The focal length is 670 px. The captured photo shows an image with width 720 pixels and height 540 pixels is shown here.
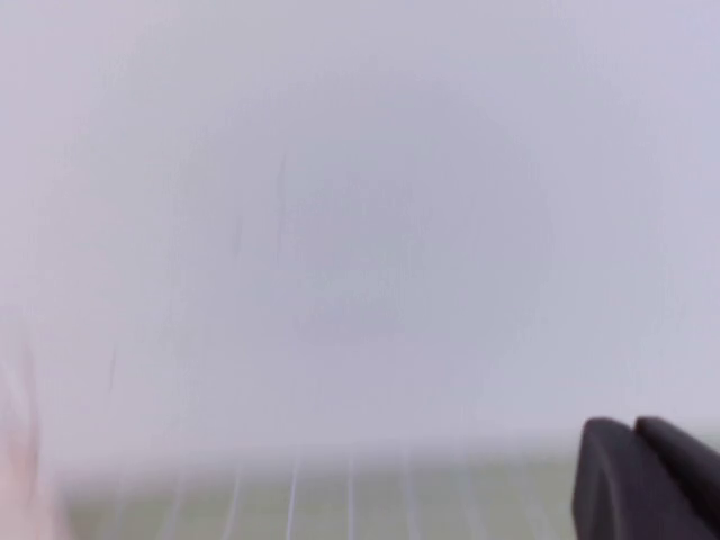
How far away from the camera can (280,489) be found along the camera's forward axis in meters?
0.505

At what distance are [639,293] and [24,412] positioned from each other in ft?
1.501

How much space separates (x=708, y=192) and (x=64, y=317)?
459mm

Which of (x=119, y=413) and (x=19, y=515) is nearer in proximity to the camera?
(x=19, y=515)

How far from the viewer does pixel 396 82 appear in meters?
0.441

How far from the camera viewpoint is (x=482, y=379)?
0.507m

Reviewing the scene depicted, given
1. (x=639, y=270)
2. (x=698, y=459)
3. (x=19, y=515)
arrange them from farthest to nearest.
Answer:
(x=639, y=270), (x=19, y=515), (x=698, y=459)

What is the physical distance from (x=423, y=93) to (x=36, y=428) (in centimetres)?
36.9

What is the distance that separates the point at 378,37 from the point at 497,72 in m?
0.081

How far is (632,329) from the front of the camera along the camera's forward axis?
500mm

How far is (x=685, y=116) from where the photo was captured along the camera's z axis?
456 mm

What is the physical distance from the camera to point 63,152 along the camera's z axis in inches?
17.76

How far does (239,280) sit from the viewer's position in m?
0.479

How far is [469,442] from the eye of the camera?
0.521 metres

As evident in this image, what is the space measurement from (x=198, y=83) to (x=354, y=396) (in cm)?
24.6

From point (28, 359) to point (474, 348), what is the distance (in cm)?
32.4

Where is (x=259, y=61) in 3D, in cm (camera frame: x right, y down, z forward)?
(-5.8, -13.8, 43.4)

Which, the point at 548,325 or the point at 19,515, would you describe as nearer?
the point at 19,515

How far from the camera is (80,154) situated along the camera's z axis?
45.2 cm

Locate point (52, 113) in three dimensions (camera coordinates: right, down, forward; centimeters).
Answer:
(-19.4, -10.7, 44.3)

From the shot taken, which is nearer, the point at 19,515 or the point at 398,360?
the point at 19,515

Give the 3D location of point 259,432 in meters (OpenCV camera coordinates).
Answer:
(-0.069, 0.117, 0.511)

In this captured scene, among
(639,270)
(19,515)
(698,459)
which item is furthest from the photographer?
(639,270)
